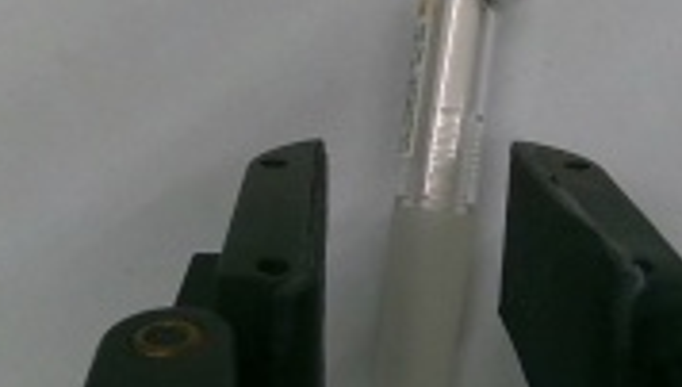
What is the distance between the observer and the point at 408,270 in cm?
11.7

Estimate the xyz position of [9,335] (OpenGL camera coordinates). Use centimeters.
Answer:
(-5.3, -2.3, -13.2)

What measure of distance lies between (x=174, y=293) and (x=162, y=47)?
3.9 cm

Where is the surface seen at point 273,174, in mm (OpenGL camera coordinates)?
(-8, 2, -97)

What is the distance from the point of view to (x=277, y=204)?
9.0cm

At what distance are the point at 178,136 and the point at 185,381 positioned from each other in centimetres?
7.0

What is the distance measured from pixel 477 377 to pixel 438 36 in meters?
0.050

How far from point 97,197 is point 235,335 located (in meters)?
0.064

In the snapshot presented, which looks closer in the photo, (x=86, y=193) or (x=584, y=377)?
(x=584, y=377)

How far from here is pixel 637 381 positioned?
76 mm

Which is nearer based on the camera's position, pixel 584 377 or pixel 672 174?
pixel 584 377

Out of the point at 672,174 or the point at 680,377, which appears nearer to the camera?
the point at 680,377

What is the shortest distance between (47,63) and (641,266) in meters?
0.100

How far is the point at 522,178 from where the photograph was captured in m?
0.097

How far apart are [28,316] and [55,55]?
0.042 meters

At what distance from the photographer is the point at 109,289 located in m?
0.130

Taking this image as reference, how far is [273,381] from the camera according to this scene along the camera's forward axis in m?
0.077

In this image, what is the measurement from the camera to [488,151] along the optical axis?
12.3cm

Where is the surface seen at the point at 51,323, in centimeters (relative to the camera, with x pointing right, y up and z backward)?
(-4.6, -2.1, -13.1)

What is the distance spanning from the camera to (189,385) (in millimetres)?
67

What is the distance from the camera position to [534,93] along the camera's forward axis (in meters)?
0.123
